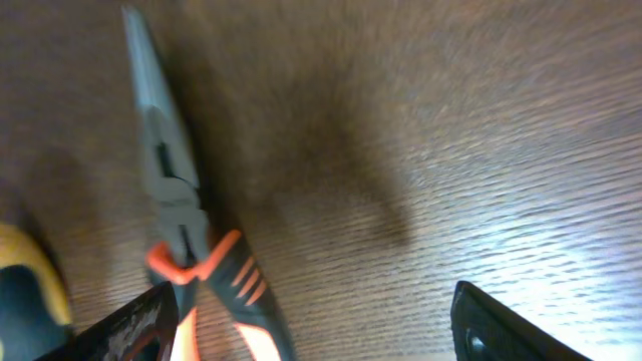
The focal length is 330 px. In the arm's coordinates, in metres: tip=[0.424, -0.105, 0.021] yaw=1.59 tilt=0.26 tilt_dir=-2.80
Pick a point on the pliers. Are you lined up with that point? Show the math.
Pliers: at (184, 264)
Going straight down, the gripper lands at: (324, 260)
Gap right in the picture ≈ -0.045 m
Gap up in the picture ≈ 0.004 m
Picture right, in the arm's axes = (cos(yaw), sin(yaw)) = (cos(1.59), sin(1.59)) = (-0.019, 1.000)
Picture up, in the arm's axes = (-sin(yaw), cos(yaw)) = (-1.000, -0.019)
Move = gap right × picture right + gap up × picture up = -0.045 × (-0.019, 1.000) + 0.004 × (-1.000, -0.019) = (-0.003, -0.045) m
Goal = tip + move = (0.424, -0.105) + (-0.003, -0.045) = (0.421, -0.150) m
Length of the move = √((-0.003)² + (-0.045)²) = 0.045 m
Lined up (within 0.02 m)? 0.045 ≥ 0.02, so no
